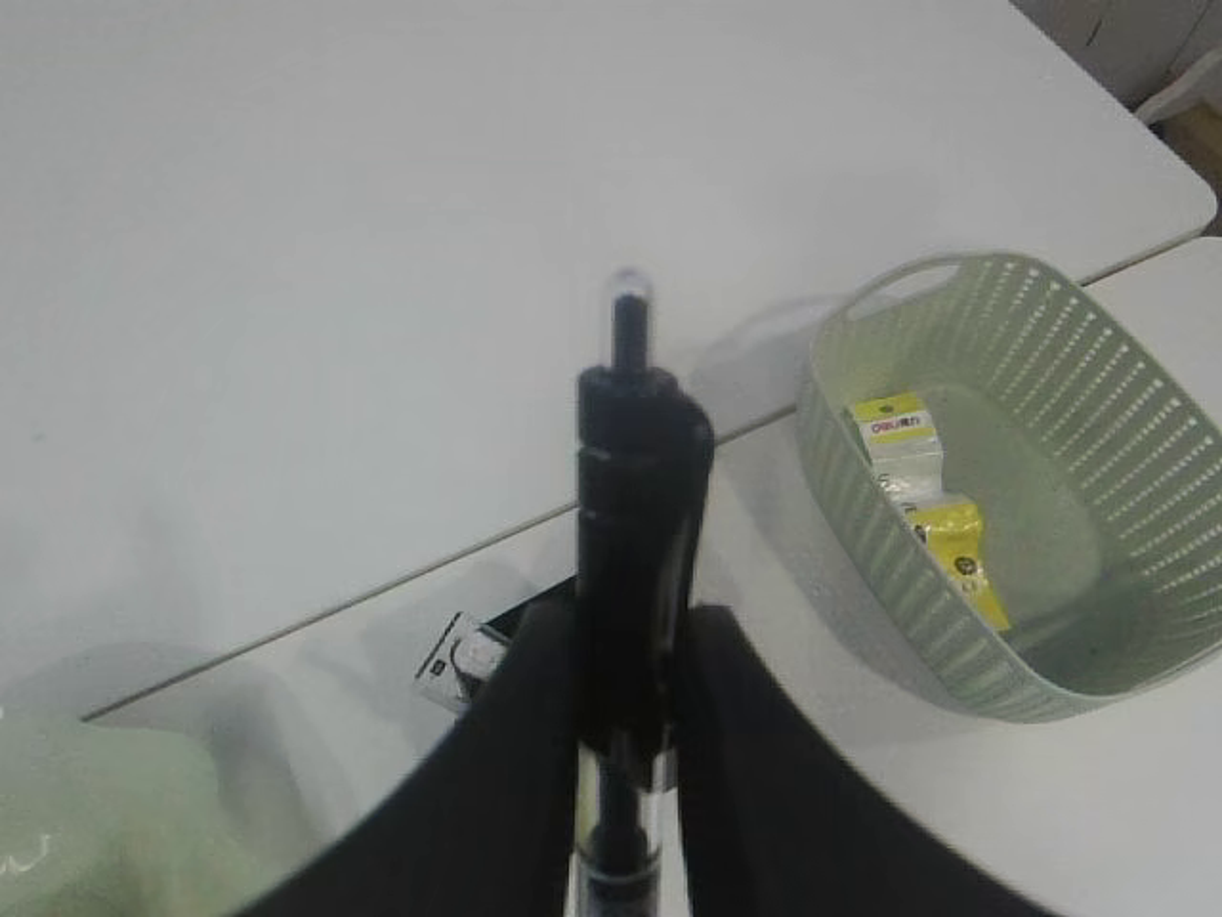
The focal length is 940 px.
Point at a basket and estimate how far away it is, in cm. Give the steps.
Pixel: (1108, 383)
Endpoints: (865, 581), (1176, 383)
Apparent size = sqrt((1176 - 865)^2 + (581 - 383)^2) = 369 px
Real size ≈ 17.1 cm
Distance from the camera = focal length * real size / apparent size = 940 * 17.1 / 369 = 43.6 cm
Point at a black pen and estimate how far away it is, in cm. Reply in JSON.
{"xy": [631, 480], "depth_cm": 10.3}
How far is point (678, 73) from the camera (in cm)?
68.7
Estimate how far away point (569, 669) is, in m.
0.100
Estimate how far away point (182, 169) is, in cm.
61.8
